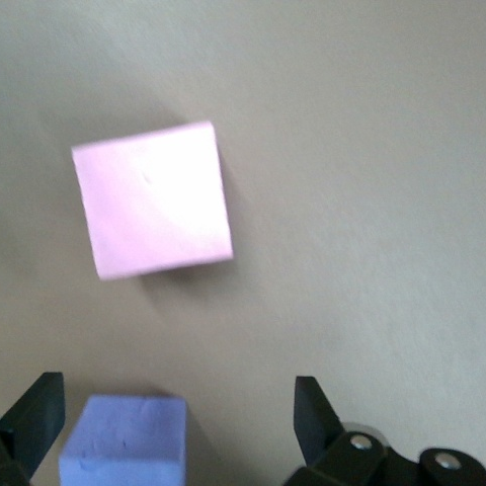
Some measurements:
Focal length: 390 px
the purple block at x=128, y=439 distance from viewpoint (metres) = 0.214
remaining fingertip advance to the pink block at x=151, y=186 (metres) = 0.017
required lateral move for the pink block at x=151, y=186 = left
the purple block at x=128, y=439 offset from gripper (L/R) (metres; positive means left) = +0.032
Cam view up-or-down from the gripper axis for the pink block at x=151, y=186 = up
